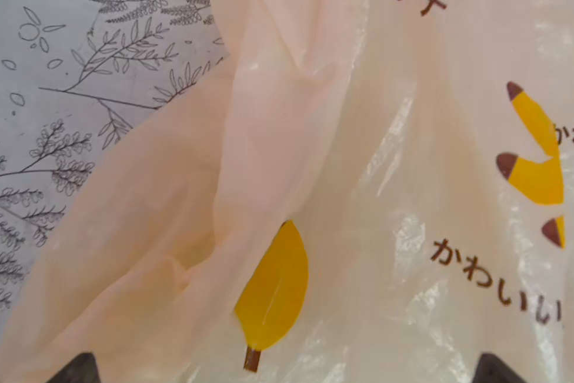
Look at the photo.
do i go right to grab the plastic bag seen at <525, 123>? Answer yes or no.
yes
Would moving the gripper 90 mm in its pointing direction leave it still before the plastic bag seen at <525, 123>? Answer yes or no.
no
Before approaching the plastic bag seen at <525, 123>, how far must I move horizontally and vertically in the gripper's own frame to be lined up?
right 81 mm; up 36 mm
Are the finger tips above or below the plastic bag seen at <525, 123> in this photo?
below
